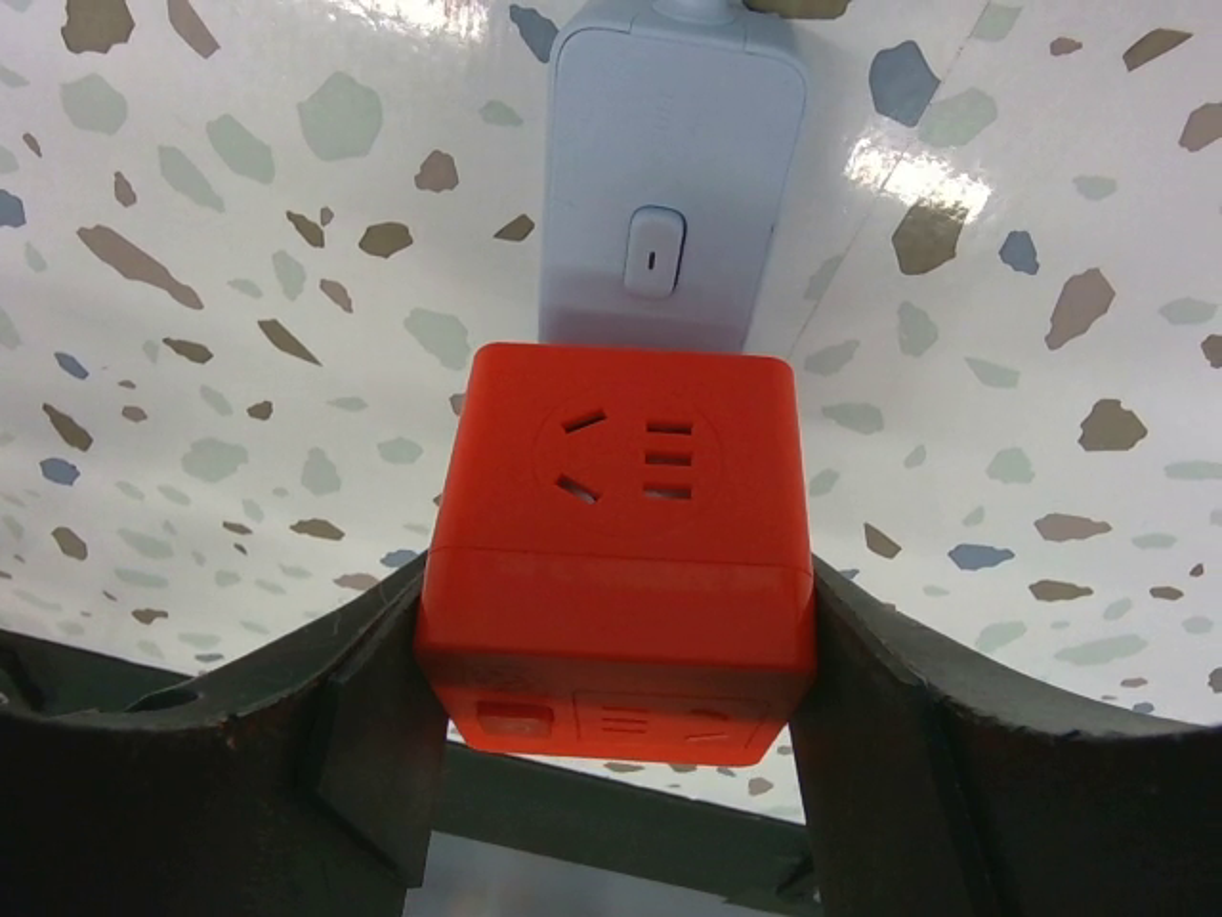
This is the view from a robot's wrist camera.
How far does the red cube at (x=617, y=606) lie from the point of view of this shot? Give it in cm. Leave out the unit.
10.8

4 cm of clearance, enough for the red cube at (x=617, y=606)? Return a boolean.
False

